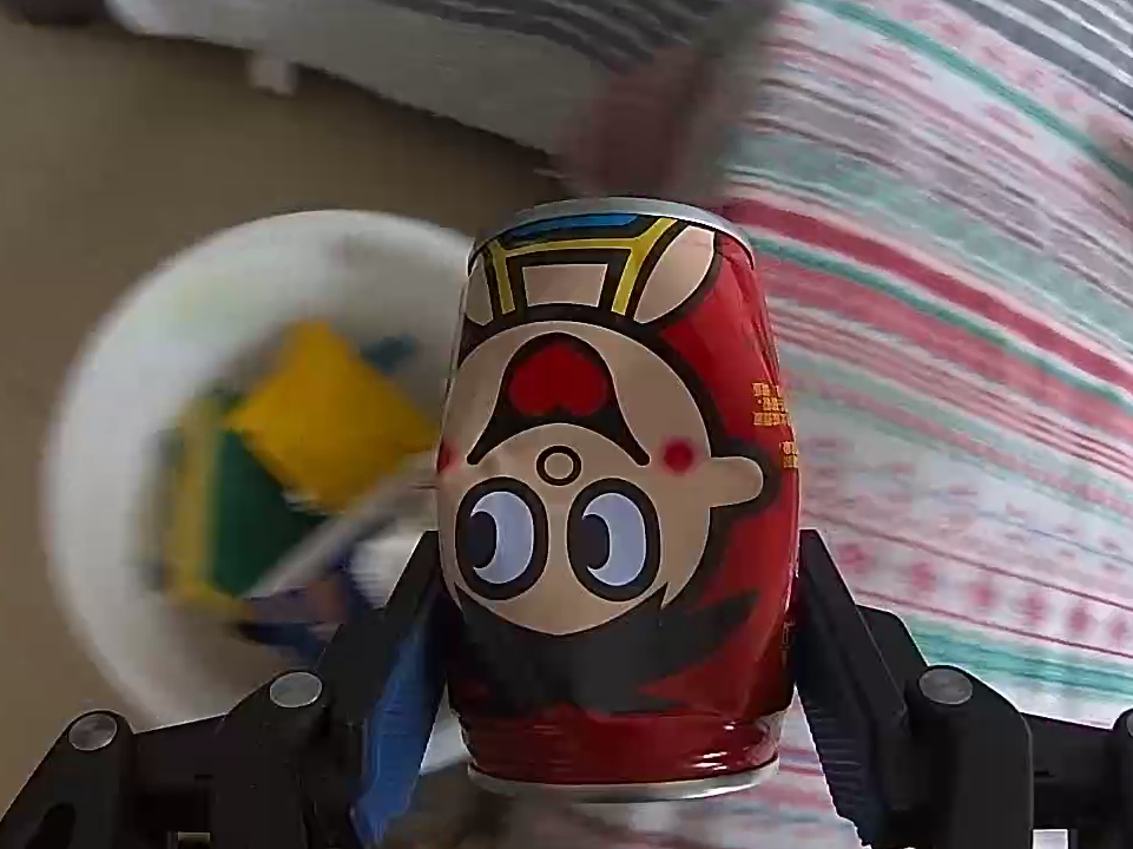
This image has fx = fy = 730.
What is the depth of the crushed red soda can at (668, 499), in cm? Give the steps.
Physical span: about 4.7 cm
Edges: (437, 499), (797, 499)
Span in the image = 797 - 437 = 360 px
Distance = focal length * physical span / span in the image = 730 * 4.7 / 360 = 9.5 cm
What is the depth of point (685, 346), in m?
0.094
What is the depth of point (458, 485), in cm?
9.0
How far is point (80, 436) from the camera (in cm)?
18.4
